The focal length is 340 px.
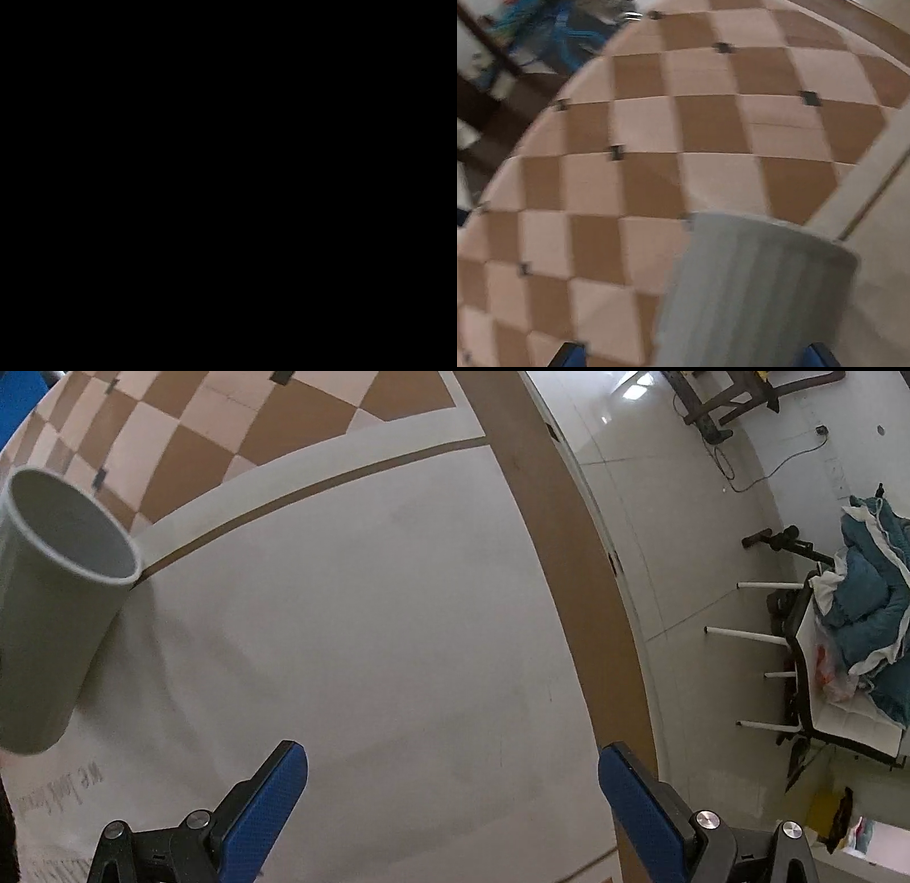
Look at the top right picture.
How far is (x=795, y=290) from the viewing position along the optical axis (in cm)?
11.3

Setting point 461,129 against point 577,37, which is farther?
point 461,129

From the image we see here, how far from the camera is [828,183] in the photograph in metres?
0.201

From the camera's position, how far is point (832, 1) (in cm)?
25.3

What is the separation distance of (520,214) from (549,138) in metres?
0.072

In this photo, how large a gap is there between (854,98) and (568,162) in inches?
8.98

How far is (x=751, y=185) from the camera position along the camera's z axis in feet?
0.709

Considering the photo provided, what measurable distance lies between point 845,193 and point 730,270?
0.383 feet

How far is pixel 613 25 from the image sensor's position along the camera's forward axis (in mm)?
1251

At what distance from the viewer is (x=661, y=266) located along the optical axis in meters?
0.215

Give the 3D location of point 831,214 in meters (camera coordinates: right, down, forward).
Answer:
(0.091, 0.016, 0.194)

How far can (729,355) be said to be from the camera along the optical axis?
11.2 centimetres

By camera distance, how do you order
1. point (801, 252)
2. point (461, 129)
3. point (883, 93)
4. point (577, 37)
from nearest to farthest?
point (801, 252)
point (883, 93)
point (577, 37)
point (461, 129)

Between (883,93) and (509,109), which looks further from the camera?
(509,109)

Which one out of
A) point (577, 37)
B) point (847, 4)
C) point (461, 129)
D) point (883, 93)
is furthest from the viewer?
point (461, 129)

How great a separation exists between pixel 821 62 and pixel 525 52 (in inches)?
58.33

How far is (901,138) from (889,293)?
10.6 centimetres

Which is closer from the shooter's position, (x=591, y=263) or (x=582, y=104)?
(x=591, y=263)

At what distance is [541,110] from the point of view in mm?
808

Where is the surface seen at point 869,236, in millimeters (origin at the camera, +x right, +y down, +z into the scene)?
(115, 28, 182)

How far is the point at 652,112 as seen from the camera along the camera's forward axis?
0.260 metres

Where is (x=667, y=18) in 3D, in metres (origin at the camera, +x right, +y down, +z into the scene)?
(-0.016, -0.163, 0.297)

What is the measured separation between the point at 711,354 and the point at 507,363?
0.710 feet
